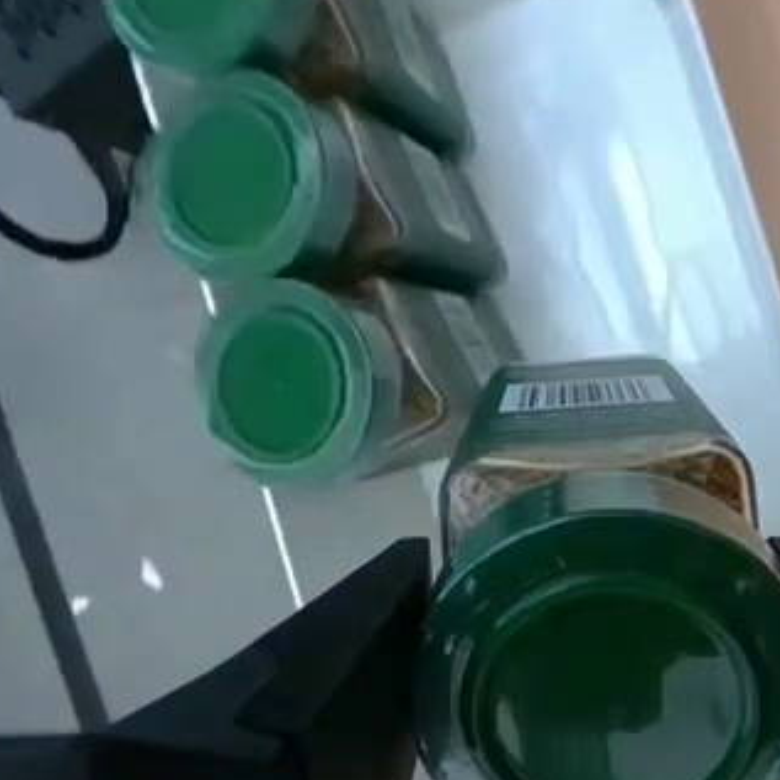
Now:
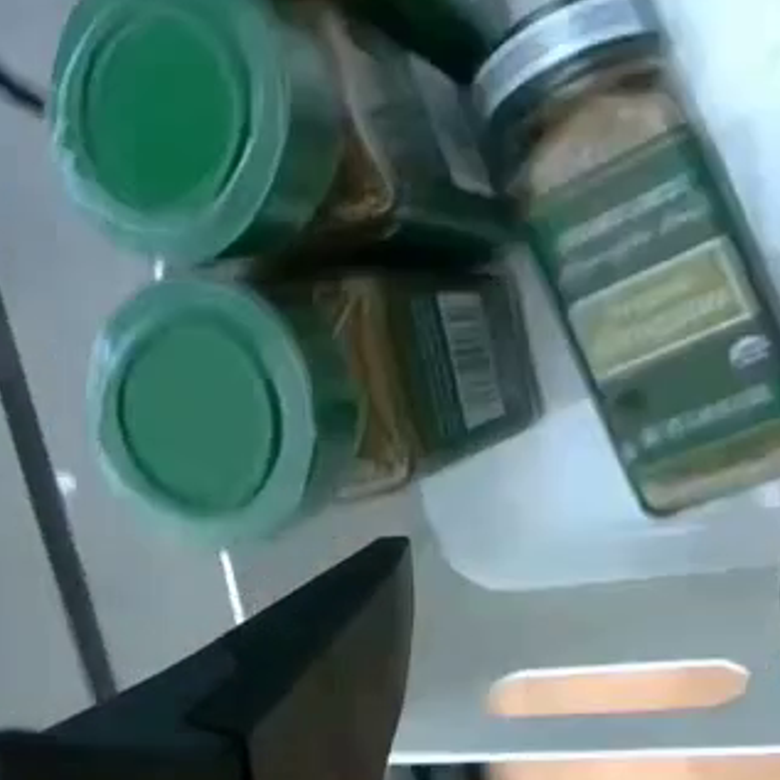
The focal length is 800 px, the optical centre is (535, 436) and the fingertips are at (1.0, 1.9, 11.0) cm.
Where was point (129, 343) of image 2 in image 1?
[222, 349]
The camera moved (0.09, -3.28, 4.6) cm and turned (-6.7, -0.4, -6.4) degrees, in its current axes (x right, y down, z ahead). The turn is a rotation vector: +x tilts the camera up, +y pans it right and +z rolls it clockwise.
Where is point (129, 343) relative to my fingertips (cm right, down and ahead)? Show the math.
Match in image 1: (222, 349)
Lens distortion: small
Corrected for the turn = (222, 349) rotated by (6.7, 0.4, 6.4) degrees = (239, 218)
Disparity in y = 218 − 343 = -125 px
Pixels from centre = 218 − 436 = -218 px
Depth = (focal length × move down − pixels from centre × move ahead) / disparity = (800 × (-3.28) − (-218) × 4.6) / (-125) = (-2624 − (-1002.8)) / (-125) = -1621.2 / (-125) = 13.0 cm
Right of the camera = (x − centre x) × depth / focal length = (129 − 535) × 13.0 / 800 = -6.6 cm
Down from the camera = (y − centre y) × depth / focal length = (343 − 436) × 13.0 / 800 = -1.5 cm
Offset = (right, down, depth) − fingertips = (-6.6, -1.5, 13.0) − (1.0, 1.9, 11.0) = (-7.6, -3.4, 2.0) cm
Between the fingers? no
